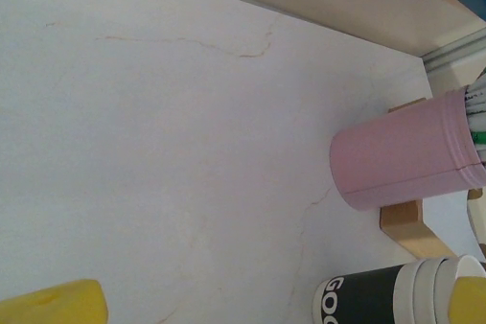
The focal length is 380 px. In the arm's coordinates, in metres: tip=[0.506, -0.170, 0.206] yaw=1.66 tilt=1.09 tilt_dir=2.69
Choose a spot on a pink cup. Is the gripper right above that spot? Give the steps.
Pink cup: pixel (414, 152)
Where the gripper would land: (52, 311)
Offset right in the image ≈ 0.268 m
Offset up in the image ≈ 0.147 m
Image right, in the arm's axes = (cos(yaw), sin(yaw)) = (cos(1.66), sin(1.66)) = (-0.089, 0.996)
Image up, in the arm's axes = (-sin(yaw), cos(yaw)) = (-0.996, -0.089)
Move = offset right · image right + offset up · image up = 0.268 · (-0.089, 0.996) + 0.147 · (-0.996, -0.089) = (-0.170, 0.254) m
Goal = tip + move = (0.506, -0.170) + (-0.170, 0.254) = (0.336, 0.084) m
Length of the move = √((-0.170)² + 0.254²) = 0.306 m
Lined up (within 0.02 m)? 0.306 ≥ 0.02, so no
